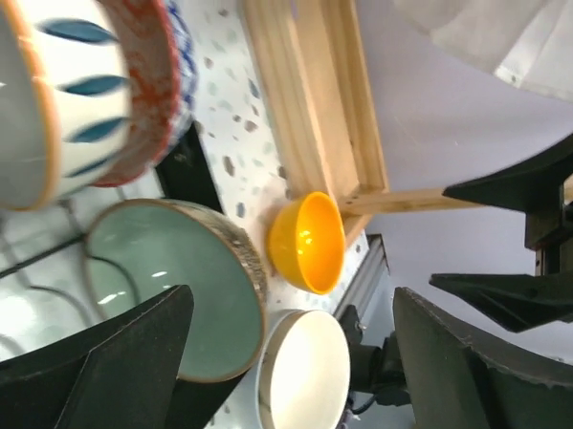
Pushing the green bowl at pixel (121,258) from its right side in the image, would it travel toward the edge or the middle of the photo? the edge
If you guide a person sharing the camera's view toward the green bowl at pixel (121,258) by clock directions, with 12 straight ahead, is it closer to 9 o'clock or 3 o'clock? 9 o'clock
